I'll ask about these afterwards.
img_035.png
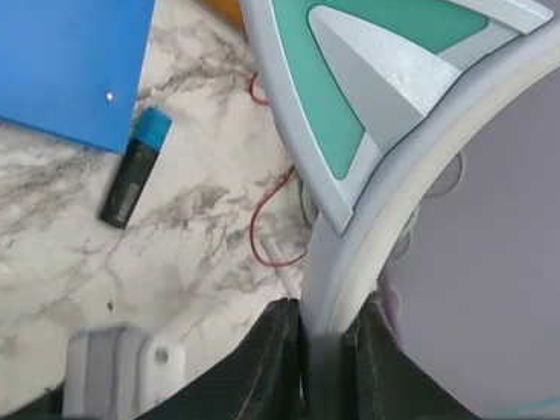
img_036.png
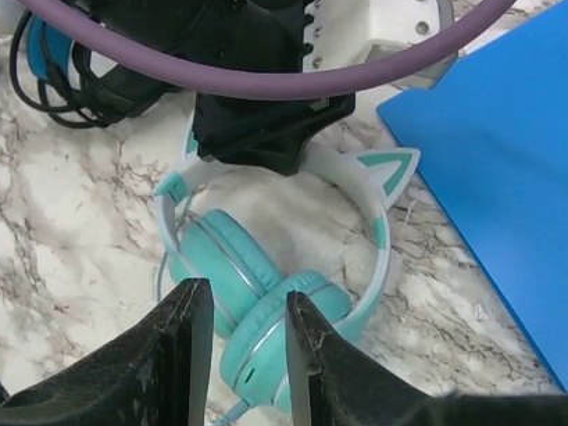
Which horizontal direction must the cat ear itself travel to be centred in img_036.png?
left
